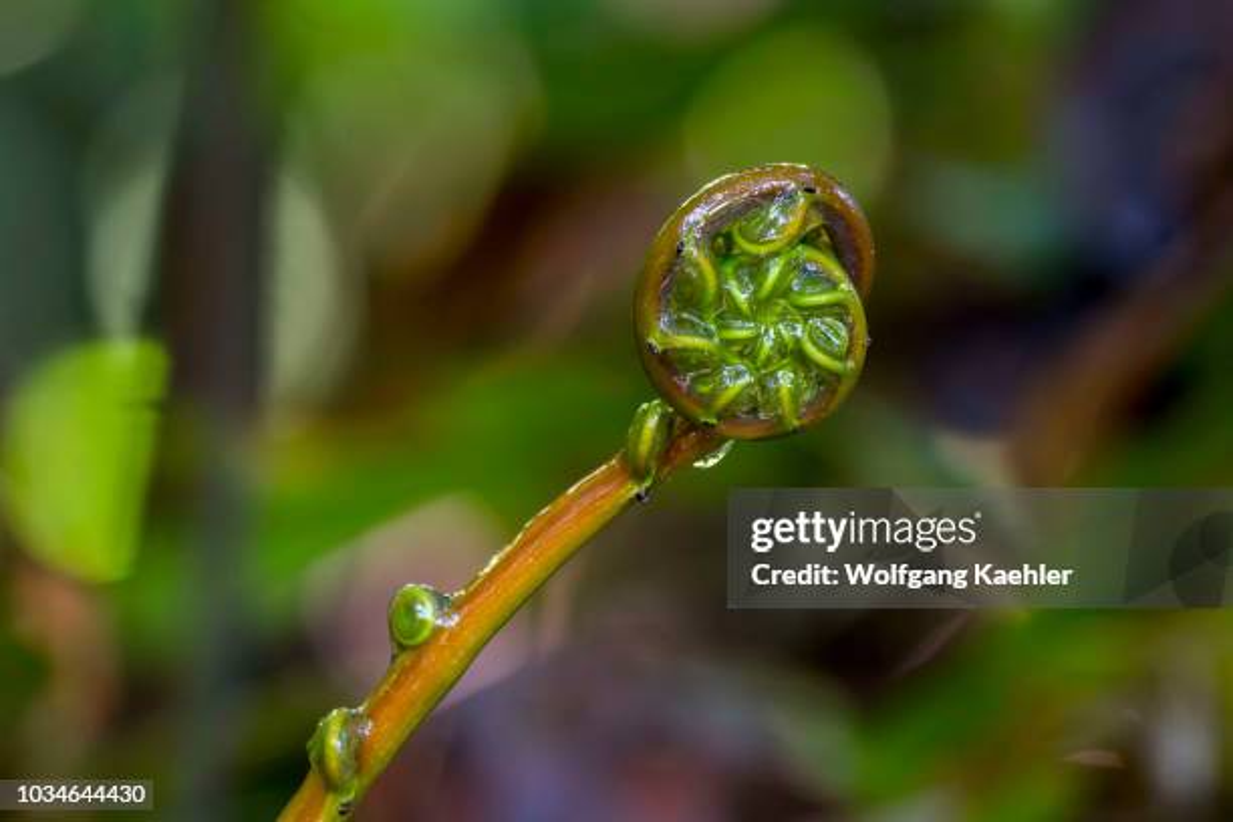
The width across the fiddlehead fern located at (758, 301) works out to 0.8 inches.
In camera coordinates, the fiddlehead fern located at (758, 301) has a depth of 9.1 inches.
